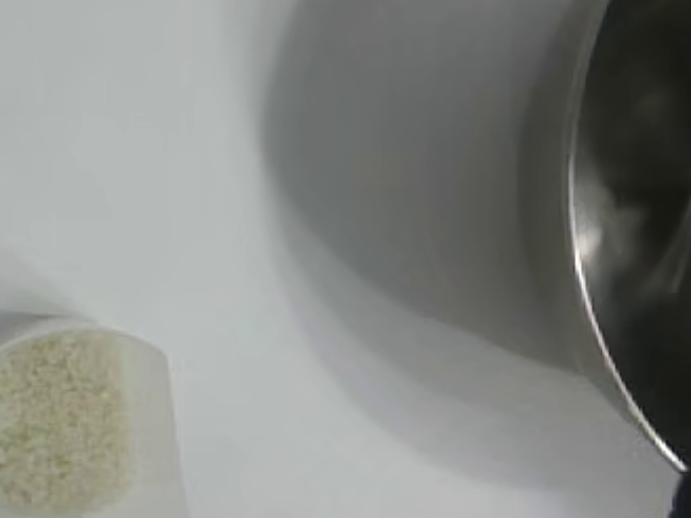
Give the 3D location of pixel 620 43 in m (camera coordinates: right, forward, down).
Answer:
(0.088, 0.356, -0.069)

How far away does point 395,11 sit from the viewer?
36.9 cm

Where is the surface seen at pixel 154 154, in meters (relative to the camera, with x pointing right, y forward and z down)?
(-0.061, 0.345, -0.033)

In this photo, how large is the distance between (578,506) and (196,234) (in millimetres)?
165

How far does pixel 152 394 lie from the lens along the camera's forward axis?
337mm

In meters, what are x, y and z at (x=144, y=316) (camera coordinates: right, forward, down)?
(-0.064, 0.343, 0.018)

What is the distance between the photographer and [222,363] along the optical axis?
34.9cm

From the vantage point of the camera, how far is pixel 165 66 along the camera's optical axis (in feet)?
1.140

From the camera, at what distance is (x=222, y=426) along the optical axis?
1.143ft

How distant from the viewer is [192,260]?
0.347 m

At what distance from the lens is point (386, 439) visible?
0.363 m

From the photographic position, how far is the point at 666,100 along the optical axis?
36.7 cm

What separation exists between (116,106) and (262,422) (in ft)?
0.365

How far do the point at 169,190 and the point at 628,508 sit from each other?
0.197m

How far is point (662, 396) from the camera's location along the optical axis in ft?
1.155

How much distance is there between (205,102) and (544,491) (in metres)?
0.177

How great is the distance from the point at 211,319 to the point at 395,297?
2.43 inches

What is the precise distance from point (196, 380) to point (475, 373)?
0.312 ft
